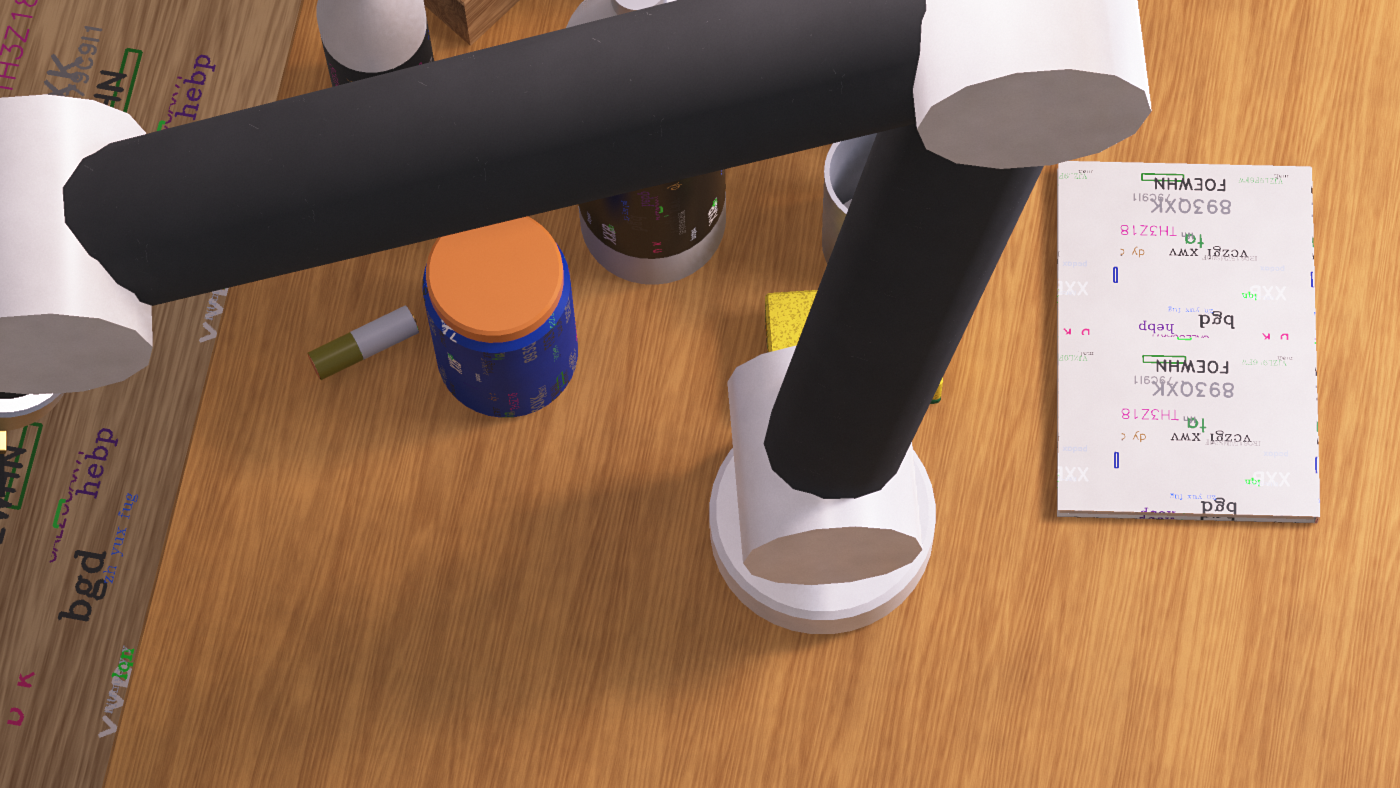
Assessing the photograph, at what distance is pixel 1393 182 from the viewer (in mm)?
2441

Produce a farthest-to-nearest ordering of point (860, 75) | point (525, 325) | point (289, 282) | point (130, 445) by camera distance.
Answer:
point (130, 445)
point (289, 282)
point (525, 325)
point (860, 75)

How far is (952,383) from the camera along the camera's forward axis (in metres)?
2.400

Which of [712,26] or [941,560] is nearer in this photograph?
[712,26]

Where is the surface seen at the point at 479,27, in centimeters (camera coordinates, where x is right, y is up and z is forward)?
(-13.4, 22.3, 247.2)

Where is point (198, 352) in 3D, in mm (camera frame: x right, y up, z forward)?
(-382, 32, 3094)

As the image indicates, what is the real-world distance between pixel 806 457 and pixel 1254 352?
355mm

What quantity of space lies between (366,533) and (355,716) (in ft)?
0.364

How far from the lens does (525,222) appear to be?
2298mm

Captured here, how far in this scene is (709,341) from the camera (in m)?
2.411

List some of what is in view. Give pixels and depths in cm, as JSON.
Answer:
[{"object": "book", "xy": [1186, 342], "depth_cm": 239.3}]

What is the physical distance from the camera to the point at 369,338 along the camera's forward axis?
94.33 inches

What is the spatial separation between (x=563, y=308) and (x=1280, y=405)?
1.405ft

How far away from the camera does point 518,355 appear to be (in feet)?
7.549

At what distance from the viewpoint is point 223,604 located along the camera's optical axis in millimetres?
2358

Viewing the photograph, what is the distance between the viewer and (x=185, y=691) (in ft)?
7.675

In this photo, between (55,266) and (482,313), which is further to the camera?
(482,313)

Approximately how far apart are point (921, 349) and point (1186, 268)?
446mm
